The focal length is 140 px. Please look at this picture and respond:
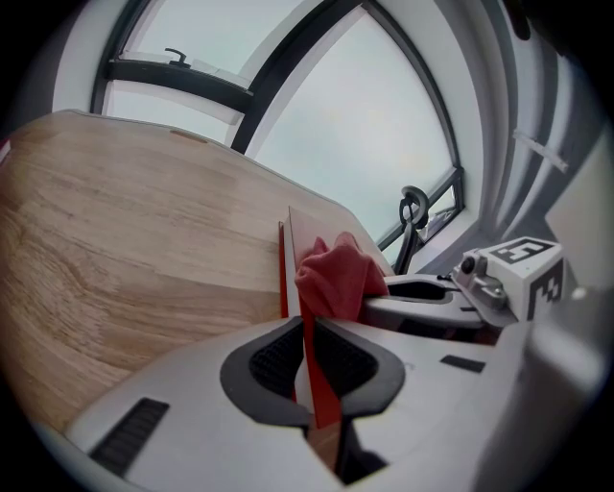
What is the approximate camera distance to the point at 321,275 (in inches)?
4.66

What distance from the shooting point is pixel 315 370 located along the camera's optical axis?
0.096m

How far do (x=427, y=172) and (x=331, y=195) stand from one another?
98.2cm

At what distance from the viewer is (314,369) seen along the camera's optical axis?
96mm

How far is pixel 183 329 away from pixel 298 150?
929 mm

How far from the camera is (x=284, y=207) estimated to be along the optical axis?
299 mm

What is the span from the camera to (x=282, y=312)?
0.138 metres

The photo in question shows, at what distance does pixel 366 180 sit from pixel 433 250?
1.707 metres

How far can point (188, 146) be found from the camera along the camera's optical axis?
24.6 centimetres

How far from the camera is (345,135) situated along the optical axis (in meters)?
0.741

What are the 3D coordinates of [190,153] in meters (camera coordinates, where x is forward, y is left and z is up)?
(0.231, 0.250, 0.199)

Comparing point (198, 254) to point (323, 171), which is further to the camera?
point (323, 171)

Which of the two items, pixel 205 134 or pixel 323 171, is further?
pixel 323 171

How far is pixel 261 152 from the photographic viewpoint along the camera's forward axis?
0.728 metres

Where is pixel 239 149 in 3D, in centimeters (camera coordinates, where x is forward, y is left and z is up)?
(59.7, 32.7, 46.9)

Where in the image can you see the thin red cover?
[313,383]

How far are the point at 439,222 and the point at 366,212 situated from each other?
1.539 metres

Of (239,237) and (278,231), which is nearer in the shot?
(239,237)
